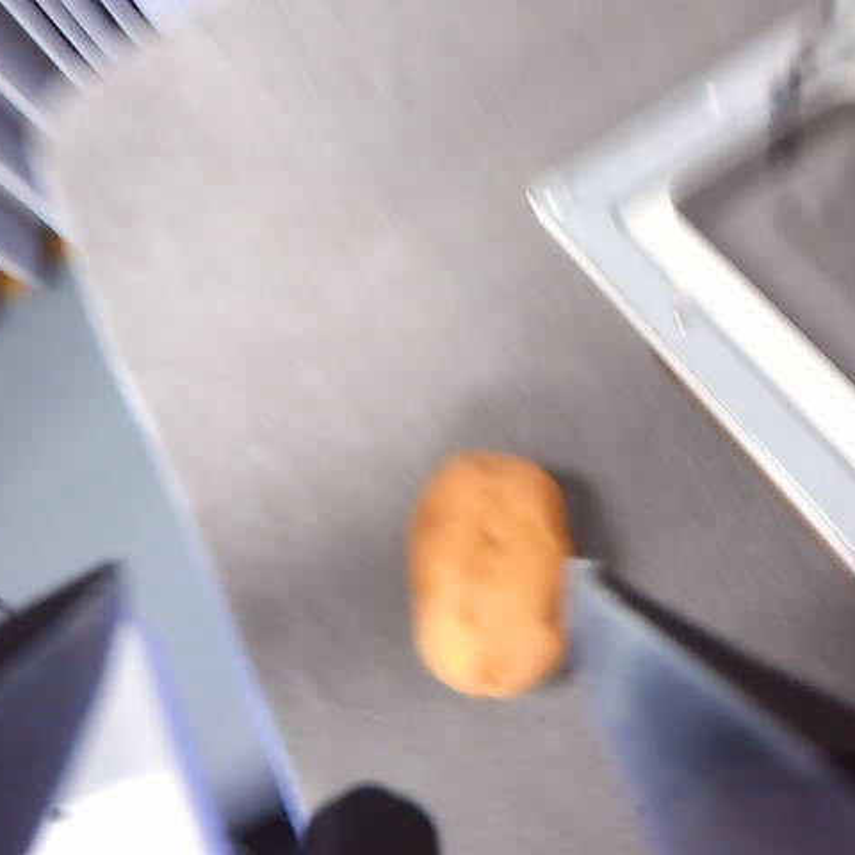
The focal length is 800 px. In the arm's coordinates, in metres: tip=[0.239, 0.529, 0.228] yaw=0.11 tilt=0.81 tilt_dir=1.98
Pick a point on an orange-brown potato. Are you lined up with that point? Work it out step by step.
Orange-brown potato: pixel (490, 572)
Where the gripper would land, going straight down: (492, 674)
Error right in the picture ≈ 0.003 m
Error up in the picture ≈ 0.034 m
Picture right, in the arm's axes = (cos(yaw), sin(yaw)) = (cos(0.11), sin(0.11)) = (0.994, 0.110)
Picture up, in the arm's axes = (-sin(yaw), cos(yaw)) = (-0.110, 0.994)
Move = error right * picture right + error up * picture up = 0.003 * (0.994, 0.110) + 0.034 * (-0.110, 0.994) = (-0.001, 0.034) m
Target = tip + move = (0.239, 0.529) + (-0.001, 0.034) = (0.238, 0.563) m
Length of the move = sqrt((-0.001)^2 + 0.034^2) = 0.034 m
Lined up (within 0.02 m)? 0.034 >= 0.02, so no
